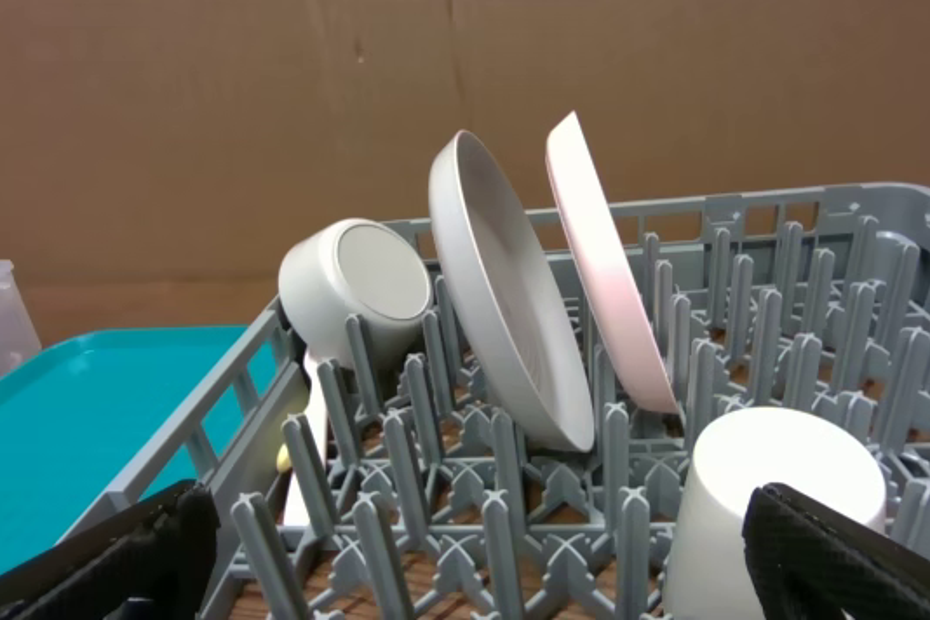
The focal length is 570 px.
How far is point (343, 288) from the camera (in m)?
0.374
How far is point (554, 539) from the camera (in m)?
0.272
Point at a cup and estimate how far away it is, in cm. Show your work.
Position in the image: (354, 270)
Endpoints: (321, 230), (396, 360)
Size in the image = sqrt((396 - 321)^2 + (360 - 230)^2) = 150 px
Actual size: about 10.5 cm
Depth = focal length * actual size / size in the image = 570 * 10.5 / 150 = 39.9 cm
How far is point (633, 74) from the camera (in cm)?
52.5
